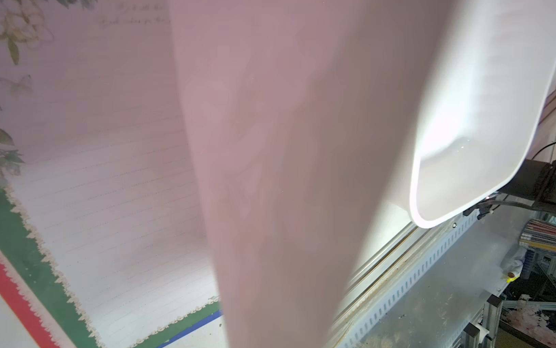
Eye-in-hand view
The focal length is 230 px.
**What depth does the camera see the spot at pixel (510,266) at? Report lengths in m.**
about 0.680 m

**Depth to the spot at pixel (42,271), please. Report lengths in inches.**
about 5.5 in

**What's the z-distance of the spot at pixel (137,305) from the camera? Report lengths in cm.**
about 17.5 cm

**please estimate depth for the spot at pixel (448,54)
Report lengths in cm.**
about 28.0 cm

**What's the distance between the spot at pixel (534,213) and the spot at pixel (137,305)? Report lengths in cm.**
about 96.3 cm

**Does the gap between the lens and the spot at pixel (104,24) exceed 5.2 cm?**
yes

